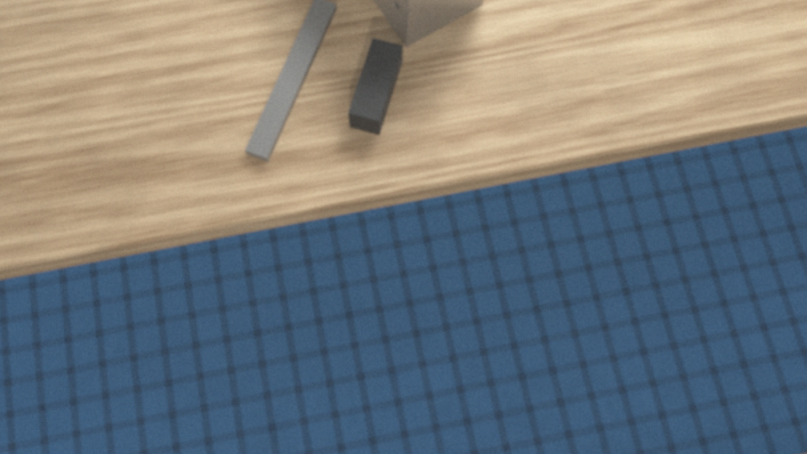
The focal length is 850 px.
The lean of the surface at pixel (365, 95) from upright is 90°.
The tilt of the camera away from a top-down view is 16°.
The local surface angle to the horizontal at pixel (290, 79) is 0°.
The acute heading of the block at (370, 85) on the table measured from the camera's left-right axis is 74°.
